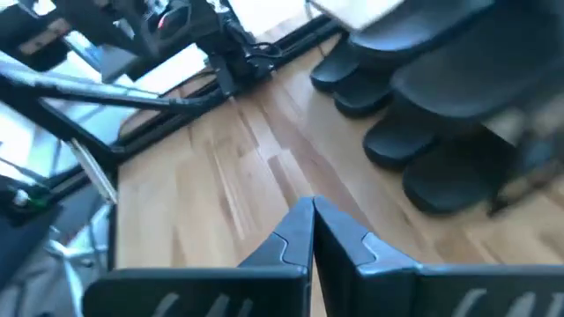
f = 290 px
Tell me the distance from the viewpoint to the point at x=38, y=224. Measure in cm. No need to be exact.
121 cm.
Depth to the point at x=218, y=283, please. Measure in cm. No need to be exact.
3 cm.
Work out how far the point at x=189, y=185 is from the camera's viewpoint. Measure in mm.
530 mm.
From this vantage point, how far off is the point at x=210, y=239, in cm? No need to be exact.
45 cm.
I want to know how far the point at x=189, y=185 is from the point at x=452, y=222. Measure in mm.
425 mm.
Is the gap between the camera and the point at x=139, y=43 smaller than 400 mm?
Yes.
